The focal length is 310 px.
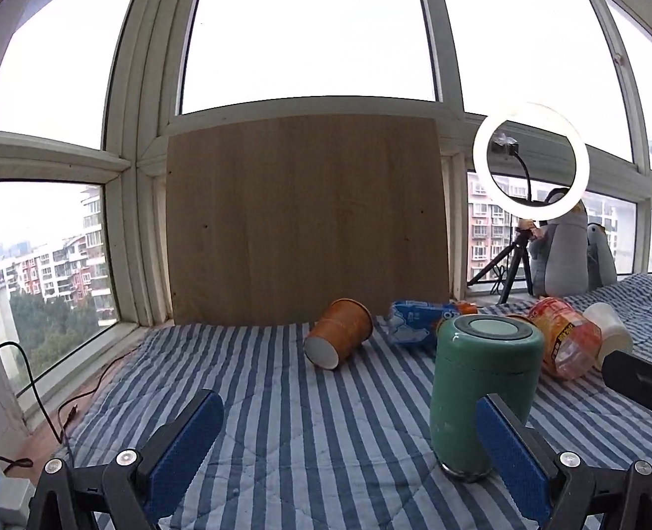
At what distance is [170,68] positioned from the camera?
54.0cm

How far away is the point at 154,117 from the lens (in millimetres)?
551

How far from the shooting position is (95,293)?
0.495 m

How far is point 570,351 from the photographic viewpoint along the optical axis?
26.1cm

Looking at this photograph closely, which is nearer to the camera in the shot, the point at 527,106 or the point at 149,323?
the point at 527,106

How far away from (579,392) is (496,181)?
497mm

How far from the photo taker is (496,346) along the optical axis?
0.151m

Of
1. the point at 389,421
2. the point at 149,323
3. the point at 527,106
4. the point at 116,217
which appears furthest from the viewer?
the point at 149,323

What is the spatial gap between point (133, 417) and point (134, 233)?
17.21 inches

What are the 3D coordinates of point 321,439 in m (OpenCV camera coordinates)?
(-0.006, 0.154, 0.241)

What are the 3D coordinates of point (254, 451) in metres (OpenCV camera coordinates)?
(-0.065, 0.159, 0.226)

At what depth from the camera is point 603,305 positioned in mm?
312

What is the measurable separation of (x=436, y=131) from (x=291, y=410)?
56.9 cm

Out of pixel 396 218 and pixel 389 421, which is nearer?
pixel 389 421

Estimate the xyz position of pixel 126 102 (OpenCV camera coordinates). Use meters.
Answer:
(-0.452, -0.382, 0.513)

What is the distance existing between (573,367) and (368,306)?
37.4cm

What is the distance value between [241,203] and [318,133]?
0.641 ft

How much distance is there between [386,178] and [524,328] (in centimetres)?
44.0

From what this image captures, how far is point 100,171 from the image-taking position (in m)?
0.466

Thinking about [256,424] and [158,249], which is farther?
[158,249]

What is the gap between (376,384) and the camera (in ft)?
1.082

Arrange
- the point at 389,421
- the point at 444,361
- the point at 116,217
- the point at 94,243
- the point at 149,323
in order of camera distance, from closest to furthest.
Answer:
the point at 444,361 < the point at 389,421 < the point at 94,243 < the point at 116,217 < the point at 149,323

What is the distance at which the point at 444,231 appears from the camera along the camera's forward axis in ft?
1.862
